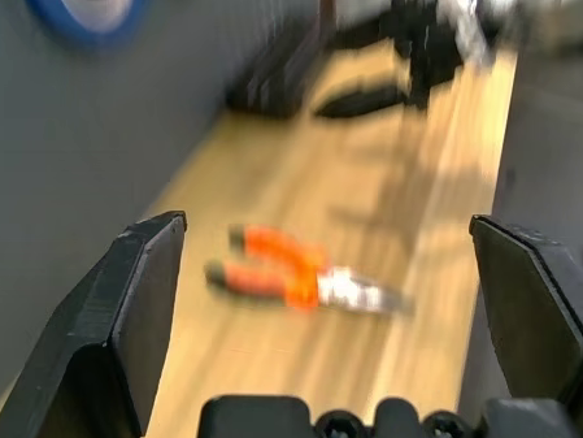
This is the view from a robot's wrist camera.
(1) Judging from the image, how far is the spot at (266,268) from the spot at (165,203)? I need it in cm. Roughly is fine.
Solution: About 13 centimeters apart.
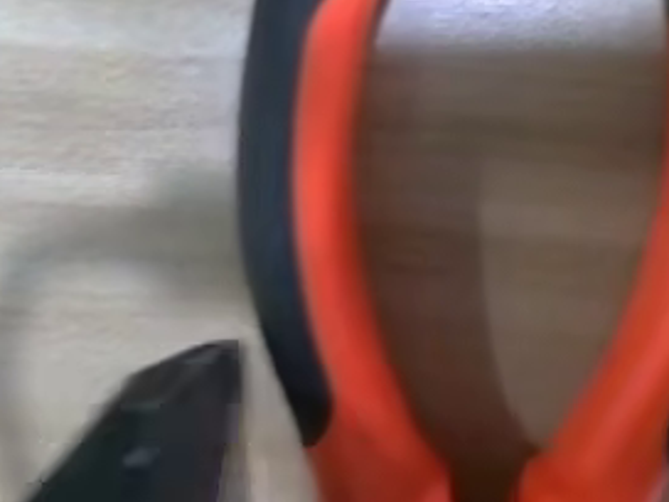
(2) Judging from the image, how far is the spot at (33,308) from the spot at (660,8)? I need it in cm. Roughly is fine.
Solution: About 9 centimeters apart.
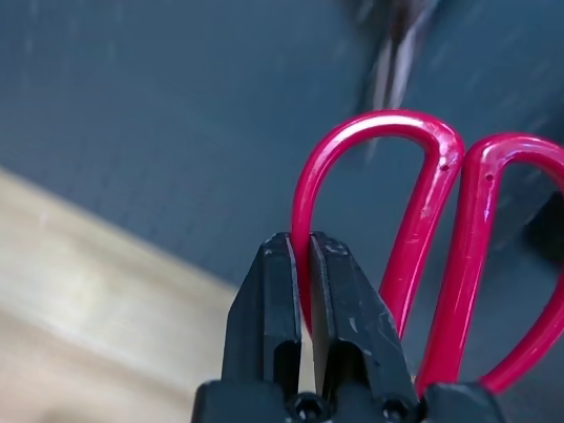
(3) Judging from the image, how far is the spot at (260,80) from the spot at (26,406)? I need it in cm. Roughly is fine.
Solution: About 23 centimeters apart.
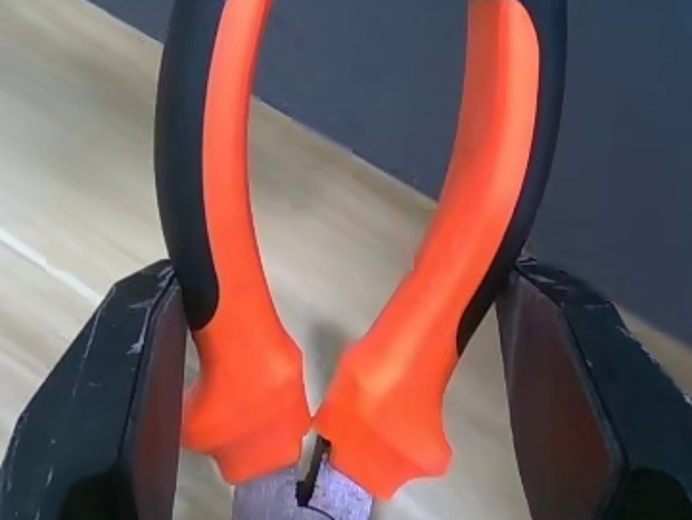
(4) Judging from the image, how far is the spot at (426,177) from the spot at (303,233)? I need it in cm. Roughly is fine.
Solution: About 5 centimeters apart.
